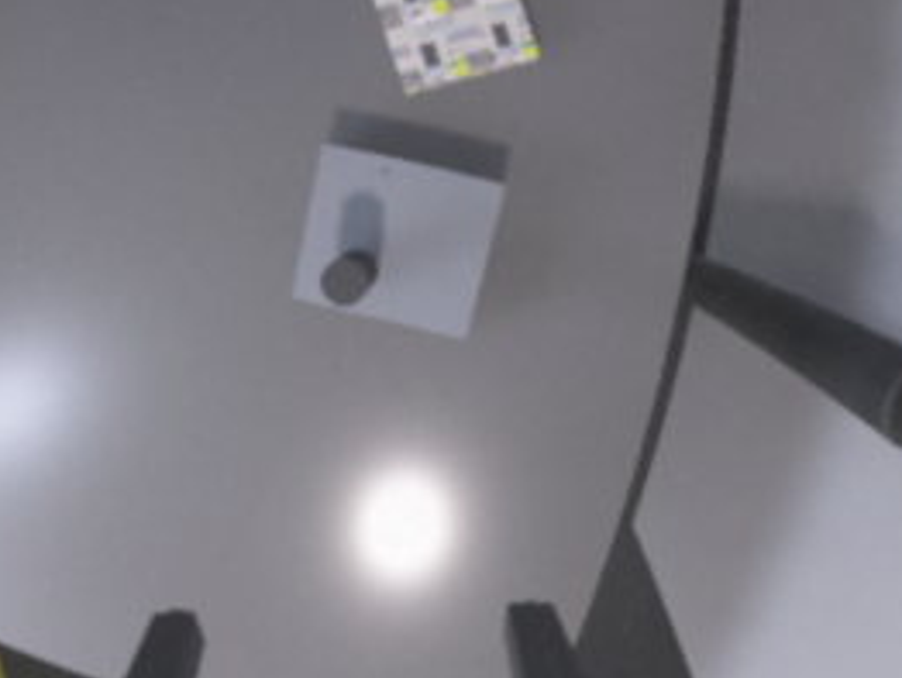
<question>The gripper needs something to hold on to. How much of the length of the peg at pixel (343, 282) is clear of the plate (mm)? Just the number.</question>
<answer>50</answer>
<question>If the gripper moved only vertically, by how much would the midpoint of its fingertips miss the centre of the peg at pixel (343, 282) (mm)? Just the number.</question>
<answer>60</answer>
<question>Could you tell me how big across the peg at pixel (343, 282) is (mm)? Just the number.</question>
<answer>31</answer>
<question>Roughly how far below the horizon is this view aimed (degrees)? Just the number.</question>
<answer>75</answer>
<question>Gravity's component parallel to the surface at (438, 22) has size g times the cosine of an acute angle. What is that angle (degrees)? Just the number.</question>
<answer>90</answer>
